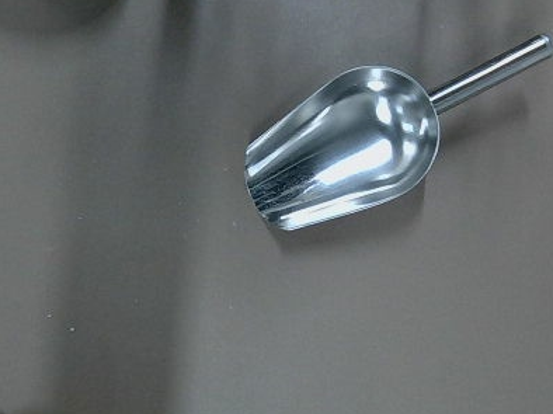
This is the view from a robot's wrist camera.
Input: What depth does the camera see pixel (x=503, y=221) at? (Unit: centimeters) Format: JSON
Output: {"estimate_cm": 49.6}
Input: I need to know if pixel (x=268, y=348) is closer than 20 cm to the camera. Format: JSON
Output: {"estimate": false}
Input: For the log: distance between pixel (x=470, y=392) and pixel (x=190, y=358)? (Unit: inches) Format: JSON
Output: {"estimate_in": 8.4}
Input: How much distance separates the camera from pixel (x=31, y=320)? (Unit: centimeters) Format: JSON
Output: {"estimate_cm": 48.9}
